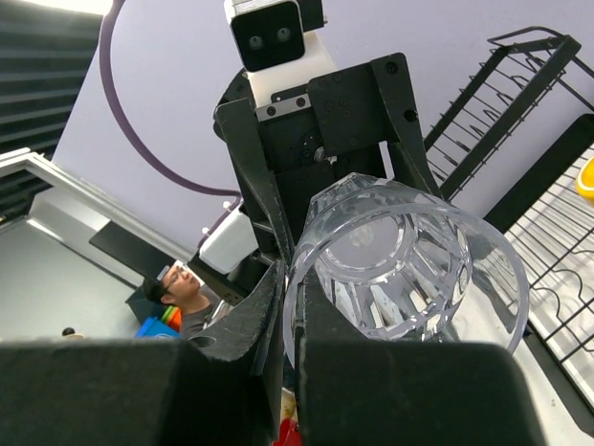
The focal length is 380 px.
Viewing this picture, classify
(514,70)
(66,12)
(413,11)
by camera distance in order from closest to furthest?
(514,70), (413,11), (66,12)

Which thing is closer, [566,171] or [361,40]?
[566,171]

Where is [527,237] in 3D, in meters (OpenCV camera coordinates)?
(0.389, 0.025, 0.618)

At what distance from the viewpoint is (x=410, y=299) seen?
163 millimetres

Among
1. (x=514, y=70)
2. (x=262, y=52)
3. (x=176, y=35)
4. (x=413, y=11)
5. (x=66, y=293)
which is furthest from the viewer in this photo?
(x=66, y=293)

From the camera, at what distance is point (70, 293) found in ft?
9.970

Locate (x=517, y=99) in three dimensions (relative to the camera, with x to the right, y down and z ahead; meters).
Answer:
(0.237, -0.133, 0.392)

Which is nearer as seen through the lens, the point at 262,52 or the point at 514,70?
the point at 262,52

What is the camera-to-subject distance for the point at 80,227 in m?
3.397

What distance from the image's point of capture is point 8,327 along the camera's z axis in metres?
2.641

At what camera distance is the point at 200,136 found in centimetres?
79.1

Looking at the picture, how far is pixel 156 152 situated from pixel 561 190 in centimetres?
78.4

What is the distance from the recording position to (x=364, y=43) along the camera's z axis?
2.261ft

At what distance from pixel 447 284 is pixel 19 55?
10.229 ft

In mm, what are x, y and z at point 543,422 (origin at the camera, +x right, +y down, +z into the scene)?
(291, 235, 430)

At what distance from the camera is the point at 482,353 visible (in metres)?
0.032

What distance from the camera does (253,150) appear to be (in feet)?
0.715

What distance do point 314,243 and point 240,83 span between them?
220mm

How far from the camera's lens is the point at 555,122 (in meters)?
0.601

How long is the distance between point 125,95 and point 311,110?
682mm

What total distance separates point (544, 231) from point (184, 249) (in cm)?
73.9

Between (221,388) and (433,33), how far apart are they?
0.764 m
